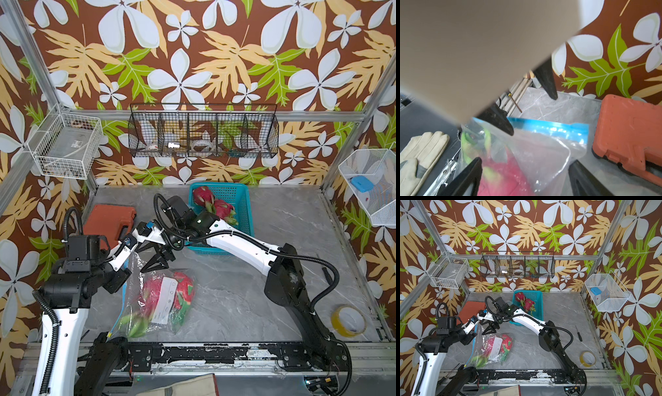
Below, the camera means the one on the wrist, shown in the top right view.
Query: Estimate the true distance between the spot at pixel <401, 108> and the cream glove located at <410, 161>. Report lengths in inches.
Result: Approximately 13.5 inches.
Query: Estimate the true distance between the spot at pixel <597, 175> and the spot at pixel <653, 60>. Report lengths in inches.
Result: Approximately 12.7 inches.
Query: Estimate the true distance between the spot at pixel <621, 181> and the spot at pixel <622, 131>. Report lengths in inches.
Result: Approximately 4.1 inches.
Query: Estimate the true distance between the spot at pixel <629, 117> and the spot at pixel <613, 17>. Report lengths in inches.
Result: Approximately 9.5 inches.
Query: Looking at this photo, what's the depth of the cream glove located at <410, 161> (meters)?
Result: Close to 0.298 meters.
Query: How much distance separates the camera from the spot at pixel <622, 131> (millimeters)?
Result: Somewhere near 281 millimeters.
